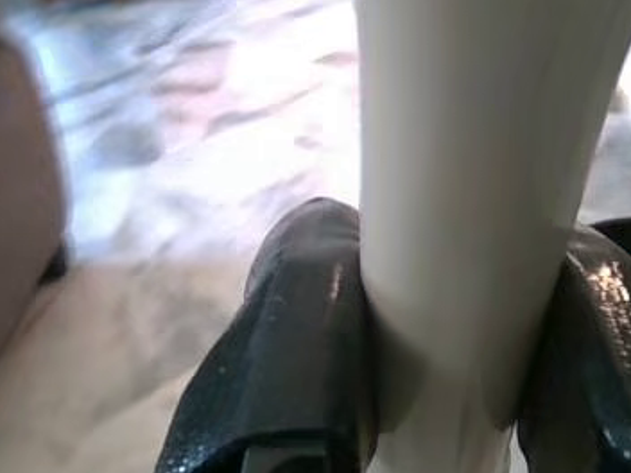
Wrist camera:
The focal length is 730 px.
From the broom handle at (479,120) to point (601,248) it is 34mm.
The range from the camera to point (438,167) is 61mm.
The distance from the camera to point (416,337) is 74mm.
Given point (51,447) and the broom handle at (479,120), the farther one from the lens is point (51,447).
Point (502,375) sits 78mm from the camera.
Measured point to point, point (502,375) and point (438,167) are 29mm apart.
